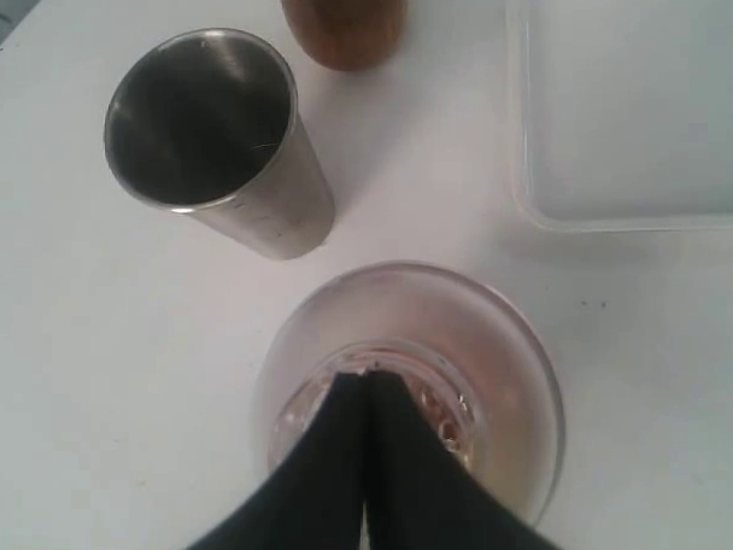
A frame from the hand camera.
The distance between the camera and the spot at pixel (241, 319) comes out to 34.0 cm.
Of the spot at pixel (586, 255) and the spot at pixel (62, 162), the shallower in depth is the spot at pixel (586, 255).
The spot at pixel (520, 293) lies at roughly 31.5 cm from the camera.
Seen from the camera, the spot at pixel (179, 376) lies at a depth of 34.0 cm.
The z-distance from the camera to the spot at pixel (323, 241) is 34.0 cm.
In this image, the depth of the spot at pixel (687, 349) is roughly 29.6 cm.
